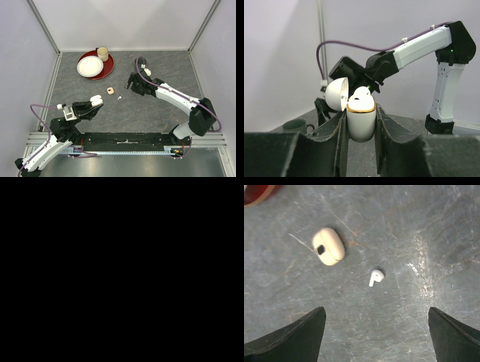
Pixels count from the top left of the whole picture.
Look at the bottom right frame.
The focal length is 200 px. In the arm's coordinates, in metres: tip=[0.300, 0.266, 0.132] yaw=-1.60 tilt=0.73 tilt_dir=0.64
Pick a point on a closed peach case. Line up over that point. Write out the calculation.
Closed peach case: at (328, 246)
Where the gripper would land: (424, 273)
Gap right in the picture ≈ -0.135 m
Gap up in the picture ≈ 0.029 m
Picture right, in the arm's axes = (cos(yaw), sin(yaw)) = (cos(-1.60), sin(-1.60)) = (-0.029, -1.000)
Picture up, in the arm's axes = (-sin(yaw), cos(yaw)) = (1.000, -0.029)
Move = gap right · picture right + gap up · picture up = -0.135 · (-0.029, -1.000) + 0.029 · (1.000, -0.029) = (0.033, 0.134) m
Goal = tip + move = (0.300, 0.266) + (0.033, 0.134) = (0.333, 0.400) m
Distance to move = √(0.033² + 0.134²) = 0.138 m
Lined up to begin with (within 0.02 m)? 0.138 ≥ 0.02, so no
